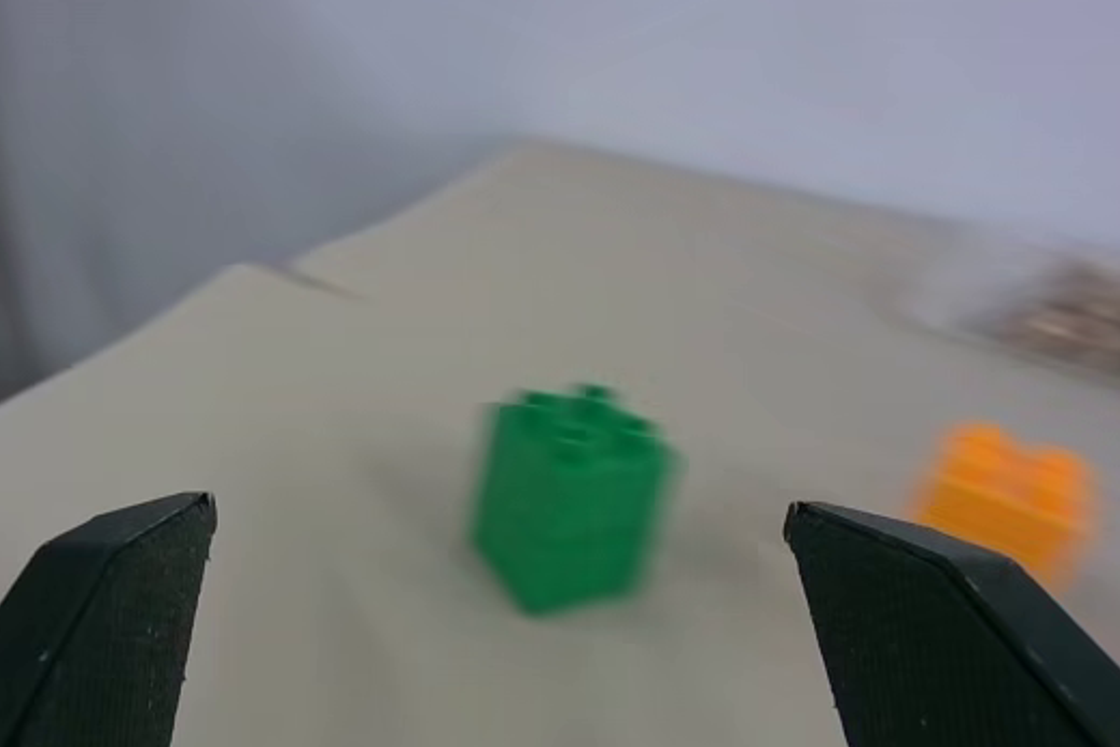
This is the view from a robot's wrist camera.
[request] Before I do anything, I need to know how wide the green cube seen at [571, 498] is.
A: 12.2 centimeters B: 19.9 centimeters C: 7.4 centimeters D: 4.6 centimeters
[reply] D
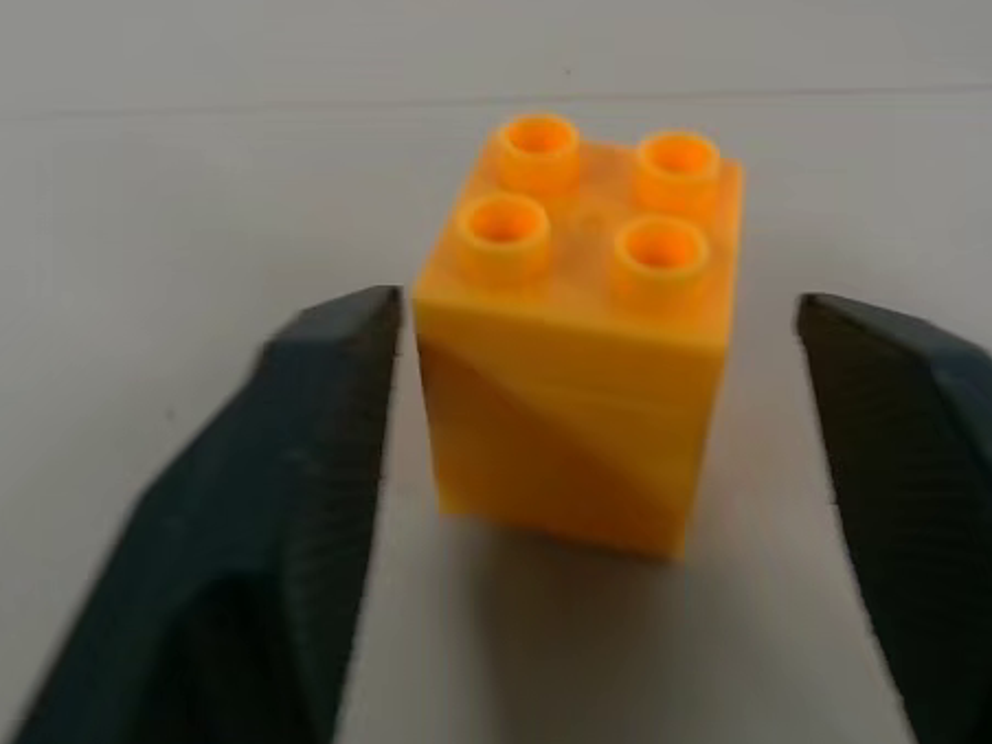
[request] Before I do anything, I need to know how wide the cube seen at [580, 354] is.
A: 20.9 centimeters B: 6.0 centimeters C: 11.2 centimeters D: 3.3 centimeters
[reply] D
